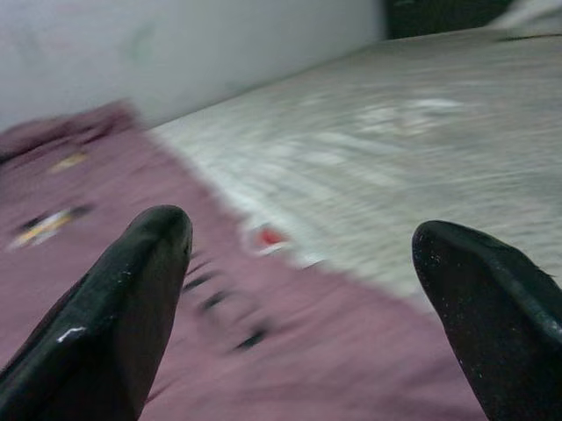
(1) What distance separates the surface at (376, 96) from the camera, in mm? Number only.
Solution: 850
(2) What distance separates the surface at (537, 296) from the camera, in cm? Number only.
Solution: 6
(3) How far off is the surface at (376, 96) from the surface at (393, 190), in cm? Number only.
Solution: 50
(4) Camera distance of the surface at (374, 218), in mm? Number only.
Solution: 388
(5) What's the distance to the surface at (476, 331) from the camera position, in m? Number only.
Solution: 0.07
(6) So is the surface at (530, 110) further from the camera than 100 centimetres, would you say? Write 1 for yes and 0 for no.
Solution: 0
